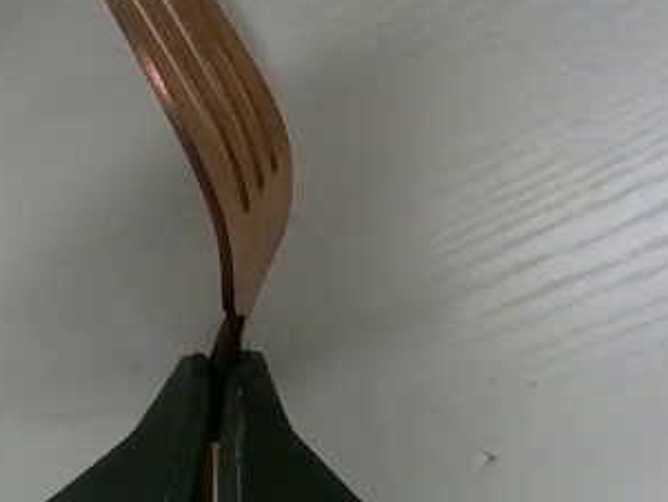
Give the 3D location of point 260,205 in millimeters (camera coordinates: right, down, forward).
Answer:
(-12, -7, 139)

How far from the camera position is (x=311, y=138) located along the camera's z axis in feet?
0.454

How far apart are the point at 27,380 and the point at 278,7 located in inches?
3.36

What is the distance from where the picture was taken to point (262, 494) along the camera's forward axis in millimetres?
85

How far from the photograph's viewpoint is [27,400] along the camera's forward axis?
0.165 meters

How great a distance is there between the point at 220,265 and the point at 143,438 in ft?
0.168

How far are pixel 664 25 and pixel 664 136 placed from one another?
0.055ft

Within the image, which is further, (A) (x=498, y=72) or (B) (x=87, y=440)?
(B) (x=87, y=440)

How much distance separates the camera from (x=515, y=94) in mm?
134

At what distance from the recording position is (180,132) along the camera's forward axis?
0.425 feet

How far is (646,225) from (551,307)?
0.065 ft

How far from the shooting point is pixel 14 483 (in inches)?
6.84

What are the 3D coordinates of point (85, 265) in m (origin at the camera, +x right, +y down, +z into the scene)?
(-0.044, 0.003, 0.151)

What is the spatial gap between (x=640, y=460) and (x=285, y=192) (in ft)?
0.265

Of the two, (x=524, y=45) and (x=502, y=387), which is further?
(x=502, y=387)

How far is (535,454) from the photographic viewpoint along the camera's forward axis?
16.2 centimetres

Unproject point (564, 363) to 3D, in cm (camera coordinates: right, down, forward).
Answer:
(3.9, 1.9, 15.3)

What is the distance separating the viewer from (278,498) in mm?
84

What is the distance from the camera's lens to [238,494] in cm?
8.5

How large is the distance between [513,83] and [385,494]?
8.1 cm

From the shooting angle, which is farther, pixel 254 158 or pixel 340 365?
pixel 340 365
